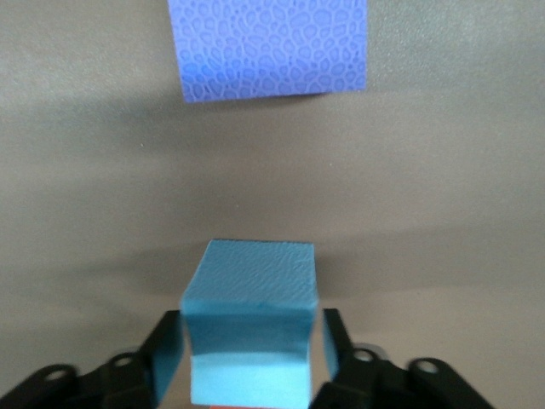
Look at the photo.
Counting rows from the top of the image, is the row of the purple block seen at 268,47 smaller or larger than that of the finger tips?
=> Smaller
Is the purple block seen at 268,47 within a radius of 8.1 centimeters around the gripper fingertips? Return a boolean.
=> False
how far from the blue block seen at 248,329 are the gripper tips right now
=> 3 centimeters
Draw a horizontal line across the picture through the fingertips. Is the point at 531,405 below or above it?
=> Below
